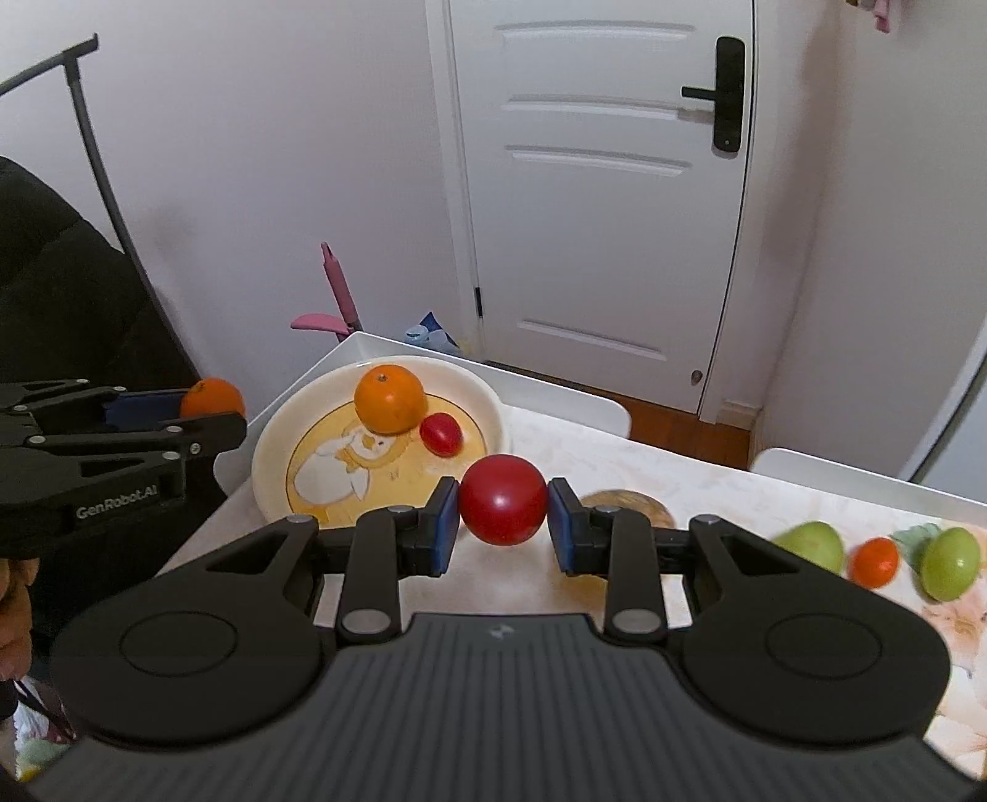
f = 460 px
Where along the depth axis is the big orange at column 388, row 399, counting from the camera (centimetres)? About 35.7 centimetres.
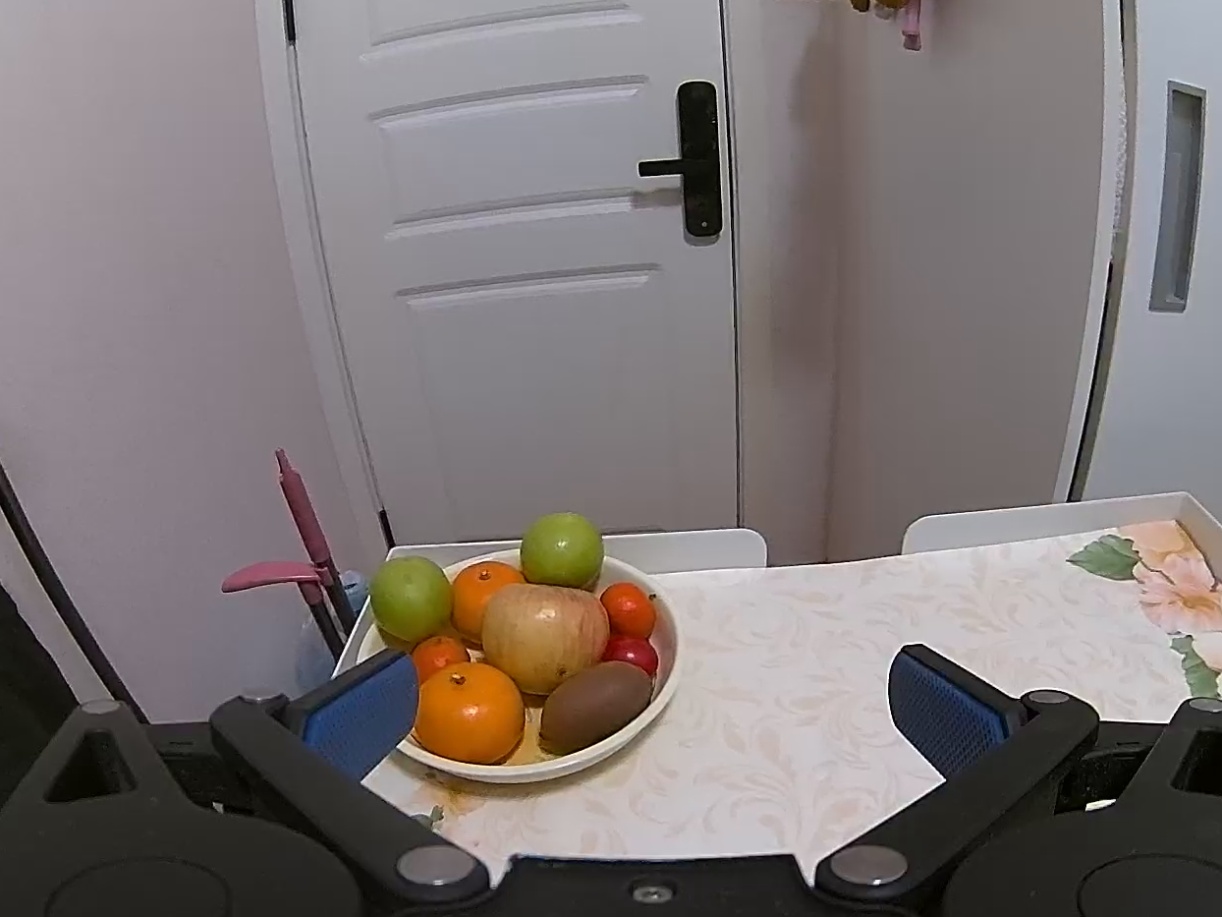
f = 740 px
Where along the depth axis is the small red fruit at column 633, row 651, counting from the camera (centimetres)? About 43.1 centimetres.
